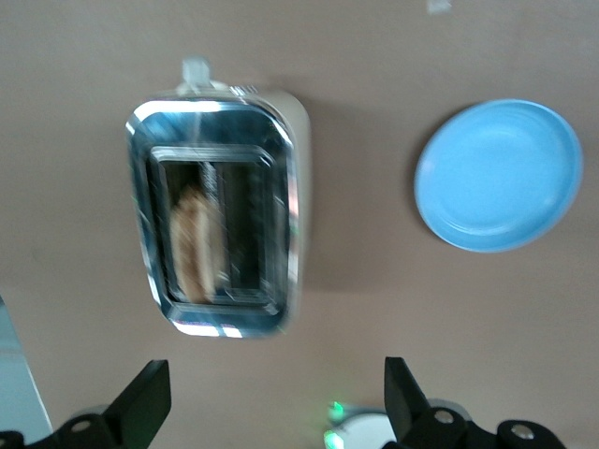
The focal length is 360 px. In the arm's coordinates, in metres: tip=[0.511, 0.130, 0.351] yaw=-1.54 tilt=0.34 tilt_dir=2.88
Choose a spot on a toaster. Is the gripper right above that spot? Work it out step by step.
Toaster: at (291, 159)
Going straight down, the gripper lands at: (319, 168)
Error right in the picture ~ -0.015 m
Error up in the picture ~ 0.052 m
Picture right, in the arm's axes = (cos(yaw), sin(yaw)) = (cos(-1.54), sin(-1.54)) = (0.031, -1.000)
Picture up, in the arm's axes = (-sin(yaw), cos(yaw)) = (1.000, 0.031)
Move = error right * picture right + error up * picture up = -0.015 * (0.031, -1.000) + 0.052 * (1.000, 0.031) = (0.052, 0.017) m
New position = tip + move = (0.511, 0.130) + (0.052, 0.017) = (0.563, 0.147) m
Distance to move = sqrt(0.052**2 + 0.017**2) = 0.055 m
Lined up (within 0.02 m)? 0.055 >= 0.02, so no
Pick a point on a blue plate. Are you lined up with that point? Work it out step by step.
Blue plate: at (499, 175)
Going straight down, the gripper lands at: (319, 168)
Error right in the picture ~ 0.234 m
Error up in the picture ~ -0.006 m
Picture right, in the arm's axes = (cos(yaw), sin(yaw)) = (cos(-1.54), sin(-1.54)) = (0.031, -1.000)
Picture up, in the arm's axes = (-sin(yaw), cos(yaw)) = (1.000, 0.031)
Move = error right * picture right + error up * picture up = 0.234 * (0.031, -1.000) + (-0.006) * (1.000, 0.031) = (0.001, -0.234) m
New position = tip + move = (0.511, 0.130) + (0.001, -0.234) = (0.512, -0.104) m
Distance to move = sqrt(0.001**2 + (-0.234)**2) = 0.234 m
Lined up (within 0.02 m)? 0.234 >= 0.02, so no
